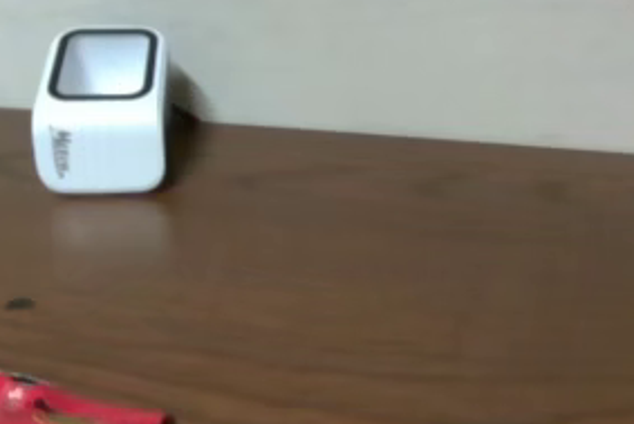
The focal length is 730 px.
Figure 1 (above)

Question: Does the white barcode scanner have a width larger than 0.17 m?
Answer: No

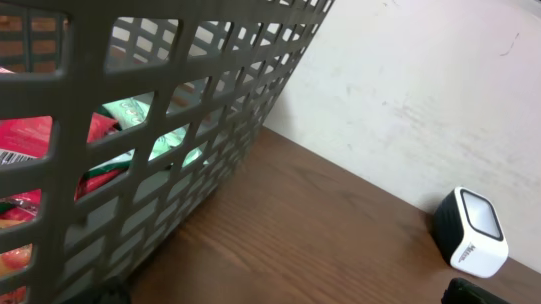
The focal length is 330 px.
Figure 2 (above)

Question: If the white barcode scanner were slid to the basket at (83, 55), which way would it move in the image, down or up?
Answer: Up

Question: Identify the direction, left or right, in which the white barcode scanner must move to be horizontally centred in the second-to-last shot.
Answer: Right

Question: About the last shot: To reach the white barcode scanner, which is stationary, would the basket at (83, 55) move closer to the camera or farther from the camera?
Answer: Farther

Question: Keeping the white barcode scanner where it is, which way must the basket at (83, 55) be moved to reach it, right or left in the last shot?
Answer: Right

